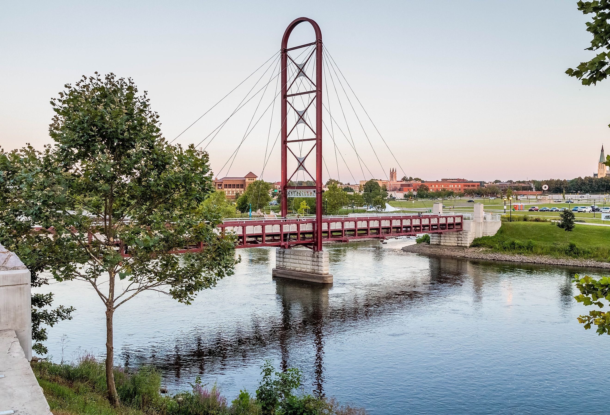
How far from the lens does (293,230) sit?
41.8 m

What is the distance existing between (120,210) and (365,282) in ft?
98.0

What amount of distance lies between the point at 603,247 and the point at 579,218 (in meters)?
25.5

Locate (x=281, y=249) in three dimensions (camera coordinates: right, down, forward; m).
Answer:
(-2.12, 3.82, 44.56)

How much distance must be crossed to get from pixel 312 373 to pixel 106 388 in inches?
347

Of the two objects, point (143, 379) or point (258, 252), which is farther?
point (258, 252)

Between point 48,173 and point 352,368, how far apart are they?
14.6m

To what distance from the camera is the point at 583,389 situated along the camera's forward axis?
19.1m

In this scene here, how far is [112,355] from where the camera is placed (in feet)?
44.6

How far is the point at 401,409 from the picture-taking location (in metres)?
17.3

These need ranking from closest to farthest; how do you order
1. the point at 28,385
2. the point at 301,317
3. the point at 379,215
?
the point at 28,385, the point at 301,317, the point at 379,215

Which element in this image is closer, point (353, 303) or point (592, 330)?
point (592, 330)

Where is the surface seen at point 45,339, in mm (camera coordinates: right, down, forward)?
(-8323, 4219, 15836)

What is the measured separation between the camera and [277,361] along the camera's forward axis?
73.0 ft

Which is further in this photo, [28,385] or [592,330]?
[592,330]

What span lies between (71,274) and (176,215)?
10.9 feet

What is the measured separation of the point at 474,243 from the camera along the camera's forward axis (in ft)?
202

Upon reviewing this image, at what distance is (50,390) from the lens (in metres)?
11.0

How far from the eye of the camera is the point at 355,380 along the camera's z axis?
2000 centimetres

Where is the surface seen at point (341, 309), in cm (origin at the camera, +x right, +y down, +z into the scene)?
(236, 666, 3219)

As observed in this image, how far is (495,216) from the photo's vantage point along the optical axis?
65000 mm

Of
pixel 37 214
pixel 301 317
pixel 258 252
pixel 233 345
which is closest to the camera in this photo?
pixel 37 214

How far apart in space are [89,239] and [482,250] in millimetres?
51155
